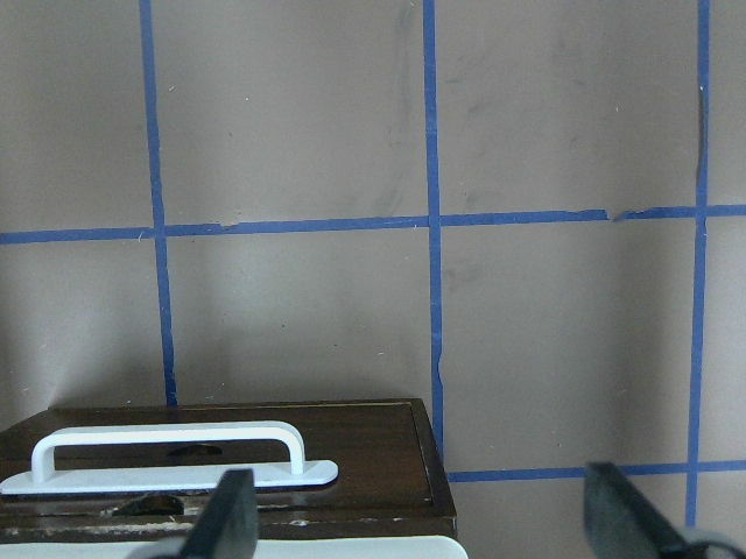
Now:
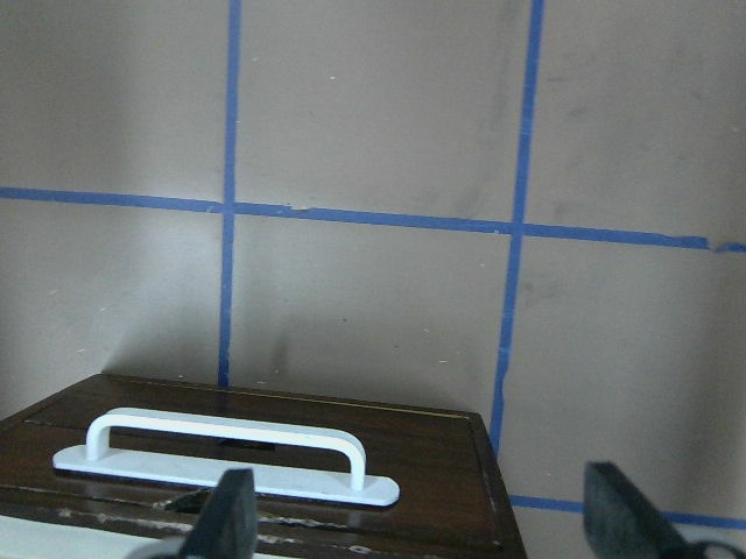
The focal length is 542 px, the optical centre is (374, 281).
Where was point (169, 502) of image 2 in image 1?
[116, 509]
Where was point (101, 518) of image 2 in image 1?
[49, 531]
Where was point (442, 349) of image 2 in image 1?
[379, 342]
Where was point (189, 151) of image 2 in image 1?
[114, 182]
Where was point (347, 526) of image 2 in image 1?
[289, 505]
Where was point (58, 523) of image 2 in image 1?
[7, 542]
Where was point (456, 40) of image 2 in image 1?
[355, 53]
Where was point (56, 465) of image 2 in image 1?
[4, 491]
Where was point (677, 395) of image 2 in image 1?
[600, 357]
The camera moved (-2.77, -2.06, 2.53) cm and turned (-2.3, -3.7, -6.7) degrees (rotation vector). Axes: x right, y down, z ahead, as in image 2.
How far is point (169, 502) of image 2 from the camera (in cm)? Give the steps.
Same point in image 1: (116, 509)
Lens distortion: small
With the camera's turn undone = (116, 509) rotated by (2.3, 3.7, 6.7) degrees = (139, 450)
Shift in y = 450 - 502 = -52 px
Pixels from centre = 450 - 281 = 169 px
Depth = (focal length * move down - pixels from centre * move ahead) / shift = (542 * (-2.06) - 169 * 2.53) / (-52) = (-1116.52 - 427.57) / (-52) = -1544.09 / (-52) = 29.7 cm
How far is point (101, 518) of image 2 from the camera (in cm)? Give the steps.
Same point in image 1: (49, 531)
Lens distortion: small
With the camera's turn undone = (49, 531) rotated by (2.3, 3.7, 6.7) degrees = (76, 461)
Shift in y = 461 - 518 = -57 px
Pixels from centre = 461 - 281 = 180 px
Depth = (focal length * move down - pixels from centre * move ahead) / shift = (542 * (-2.06) - 180 * 2.53) / (-57) = (-1116.52 - 455.4) / (-57) = -1571.92 / (-57) = 27.6 cm
